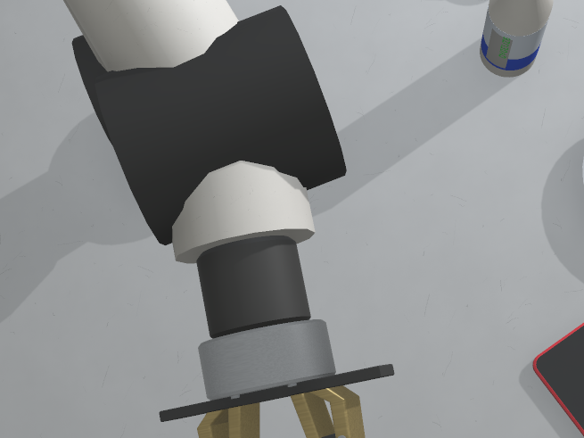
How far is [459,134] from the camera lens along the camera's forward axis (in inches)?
35.61

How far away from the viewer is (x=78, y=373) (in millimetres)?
875

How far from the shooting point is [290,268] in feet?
1.726

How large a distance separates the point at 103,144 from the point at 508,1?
392 mm

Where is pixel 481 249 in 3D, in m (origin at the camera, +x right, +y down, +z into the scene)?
(0.167, 0.027, 0.873)

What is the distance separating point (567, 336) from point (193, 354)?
32.2 centimetres

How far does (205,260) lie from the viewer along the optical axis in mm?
527

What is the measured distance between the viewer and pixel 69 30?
3.189 ft

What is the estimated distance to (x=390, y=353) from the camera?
0.854m

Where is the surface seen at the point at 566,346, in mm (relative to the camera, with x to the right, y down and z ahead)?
(231, 107, 834)

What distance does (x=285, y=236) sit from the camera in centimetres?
53.5

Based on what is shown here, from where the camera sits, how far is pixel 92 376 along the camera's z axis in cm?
87.3

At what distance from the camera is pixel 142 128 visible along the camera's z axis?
1.669 feet

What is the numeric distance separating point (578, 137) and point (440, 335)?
0.723 ft

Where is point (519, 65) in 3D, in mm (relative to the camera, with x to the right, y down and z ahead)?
(205, -138, 892)
